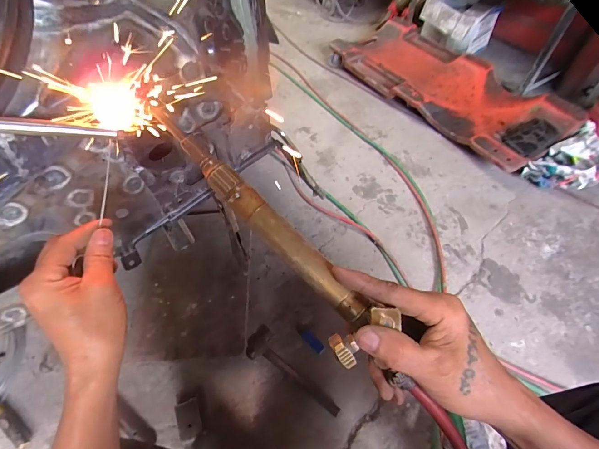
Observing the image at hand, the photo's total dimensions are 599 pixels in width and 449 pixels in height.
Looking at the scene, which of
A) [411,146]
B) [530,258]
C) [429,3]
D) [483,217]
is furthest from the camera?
[429,3]

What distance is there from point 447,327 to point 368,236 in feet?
2.557

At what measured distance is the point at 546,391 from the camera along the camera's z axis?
795mm

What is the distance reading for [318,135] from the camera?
1309 mm

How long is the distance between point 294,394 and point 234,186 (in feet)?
2.134

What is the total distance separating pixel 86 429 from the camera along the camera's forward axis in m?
0.272

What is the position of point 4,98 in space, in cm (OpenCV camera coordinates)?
(-25.2, -10.8, 28.3)

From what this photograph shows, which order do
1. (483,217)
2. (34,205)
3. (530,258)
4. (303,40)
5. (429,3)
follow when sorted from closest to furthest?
(34,205), (530,258), (483,217), (429,3), (303,40)

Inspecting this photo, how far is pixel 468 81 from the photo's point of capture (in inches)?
52.18

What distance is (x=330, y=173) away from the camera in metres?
1.199

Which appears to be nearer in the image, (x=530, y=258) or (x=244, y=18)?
(x=244, y=18)

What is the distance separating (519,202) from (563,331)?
0.417 metres

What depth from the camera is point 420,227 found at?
3.440 feet

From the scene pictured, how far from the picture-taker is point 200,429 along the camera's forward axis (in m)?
0.724

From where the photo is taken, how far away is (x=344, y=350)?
276 mm

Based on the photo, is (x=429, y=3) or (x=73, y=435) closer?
(x=73, y=435)

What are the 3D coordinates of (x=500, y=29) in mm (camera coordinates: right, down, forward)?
(910, -883, 1530)

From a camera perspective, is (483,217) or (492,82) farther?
(492,82)

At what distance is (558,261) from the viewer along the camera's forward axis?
0.995 meters

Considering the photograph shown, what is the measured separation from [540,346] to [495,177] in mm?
552

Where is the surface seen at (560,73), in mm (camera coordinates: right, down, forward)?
(1127, -652, 1466)

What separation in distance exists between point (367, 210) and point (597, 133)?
33.05 inches

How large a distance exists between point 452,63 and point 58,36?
4.868 feet
